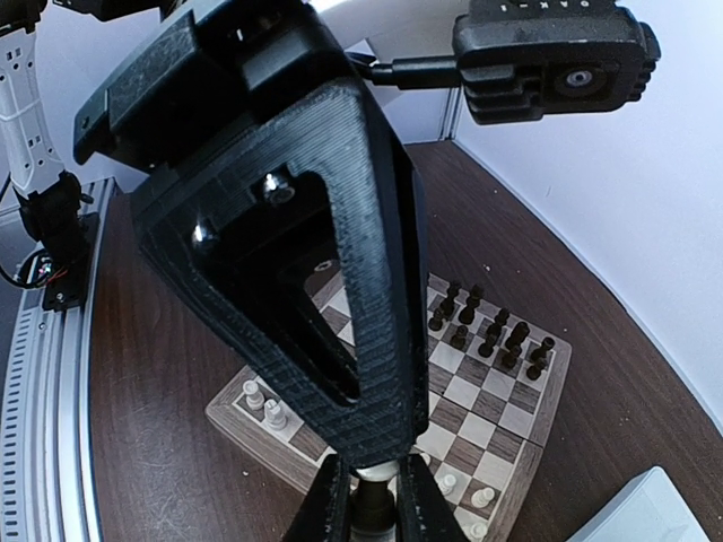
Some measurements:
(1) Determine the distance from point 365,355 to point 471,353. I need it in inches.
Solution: Best guess: 13in.
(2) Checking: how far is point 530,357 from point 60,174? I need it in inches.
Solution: Around 23in.
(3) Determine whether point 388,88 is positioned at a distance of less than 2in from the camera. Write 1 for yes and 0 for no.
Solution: 0
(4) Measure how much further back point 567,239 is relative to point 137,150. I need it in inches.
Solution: Estimated 21in.
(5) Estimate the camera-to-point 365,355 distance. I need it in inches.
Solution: 3in.
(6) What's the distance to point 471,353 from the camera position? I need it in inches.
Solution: Approximately 15in.
